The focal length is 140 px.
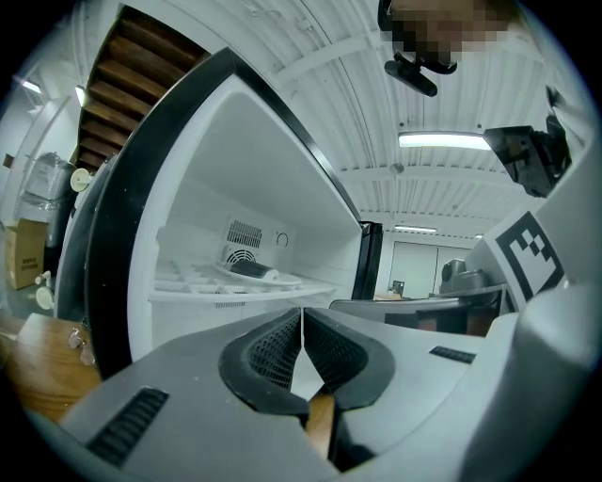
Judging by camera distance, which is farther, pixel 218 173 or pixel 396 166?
pixel 396 166

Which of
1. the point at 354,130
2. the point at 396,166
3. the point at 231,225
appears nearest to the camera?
the point at 231,225

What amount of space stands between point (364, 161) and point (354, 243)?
315.1 centimetres

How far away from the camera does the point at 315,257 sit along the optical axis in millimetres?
401

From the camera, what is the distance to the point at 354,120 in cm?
177.2

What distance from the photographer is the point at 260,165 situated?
0.512 ft

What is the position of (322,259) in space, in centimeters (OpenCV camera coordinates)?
(5.9, 5.2, 38.9)

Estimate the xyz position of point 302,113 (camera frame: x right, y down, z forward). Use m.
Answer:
(0.024, -2.018, 1.807)

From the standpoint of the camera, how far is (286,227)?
1.362 feet

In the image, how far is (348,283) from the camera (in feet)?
1.10

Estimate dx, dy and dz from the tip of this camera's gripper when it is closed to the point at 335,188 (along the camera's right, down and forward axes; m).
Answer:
(0.041, -0.127, 0.081)

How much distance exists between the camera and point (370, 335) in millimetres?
62

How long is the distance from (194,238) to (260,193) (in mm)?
147

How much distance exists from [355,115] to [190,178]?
2564mm

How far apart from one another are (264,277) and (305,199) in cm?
14.0

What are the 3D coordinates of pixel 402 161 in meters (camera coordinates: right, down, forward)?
(2.076, -1.627, 2.331)

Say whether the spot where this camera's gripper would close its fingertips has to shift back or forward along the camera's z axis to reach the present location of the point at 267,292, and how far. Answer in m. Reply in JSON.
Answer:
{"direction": "forward", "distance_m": 0.054}

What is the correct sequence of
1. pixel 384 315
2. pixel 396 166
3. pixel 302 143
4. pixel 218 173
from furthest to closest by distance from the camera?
pixel 396 166 → pixel 218 173 → pixel 302 143 → pixel 384 315

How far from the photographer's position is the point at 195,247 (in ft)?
0.74

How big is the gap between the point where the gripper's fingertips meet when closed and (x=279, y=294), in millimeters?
76

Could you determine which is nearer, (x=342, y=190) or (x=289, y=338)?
(x=289, y=338)

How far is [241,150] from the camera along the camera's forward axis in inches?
5.18

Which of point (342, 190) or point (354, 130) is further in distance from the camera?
point (354, 130)

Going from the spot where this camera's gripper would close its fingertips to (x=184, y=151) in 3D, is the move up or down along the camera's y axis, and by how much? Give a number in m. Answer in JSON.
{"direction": "up", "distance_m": 0.100}

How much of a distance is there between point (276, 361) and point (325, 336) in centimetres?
3.6

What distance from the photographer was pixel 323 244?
396mm

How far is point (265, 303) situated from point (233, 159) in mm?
359
